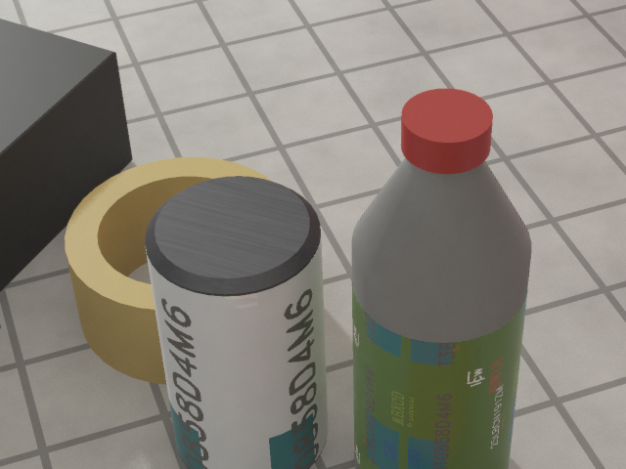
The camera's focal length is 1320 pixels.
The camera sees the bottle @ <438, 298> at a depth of 45 cm.
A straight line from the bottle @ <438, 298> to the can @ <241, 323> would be 8 cm long.
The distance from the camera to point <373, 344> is 48 cm.
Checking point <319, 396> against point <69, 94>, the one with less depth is point <319, 396>.
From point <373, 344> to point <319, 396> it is 7 cm.
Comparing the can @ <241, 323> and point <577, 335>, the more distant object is point <577, 335>.
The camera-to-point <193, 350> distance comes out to 50 cm.
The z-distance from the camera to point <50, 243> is 67 cm.
